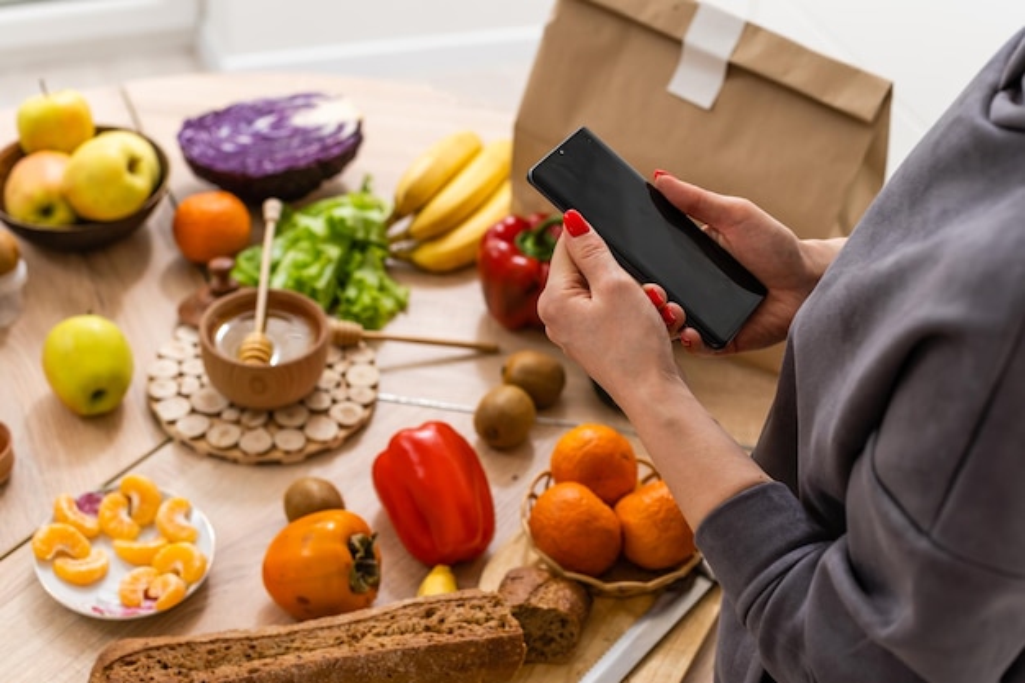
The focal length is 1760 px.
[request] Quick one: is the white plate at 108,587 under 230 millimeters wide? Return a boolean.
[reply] True
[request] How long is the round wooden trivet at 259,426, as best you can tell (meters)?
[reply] 0.187 meters
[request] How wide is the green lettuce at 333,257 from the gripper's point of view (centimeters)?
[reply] 15.5 centimeters
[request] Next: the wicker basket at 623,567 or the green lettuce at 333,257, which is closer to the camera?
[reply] The wicker basket
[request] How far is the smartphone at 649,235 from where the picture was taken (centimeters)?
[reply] 120.2 centimeters
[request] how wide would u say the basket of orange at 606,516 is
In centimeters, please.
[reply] 13.0 centimeters
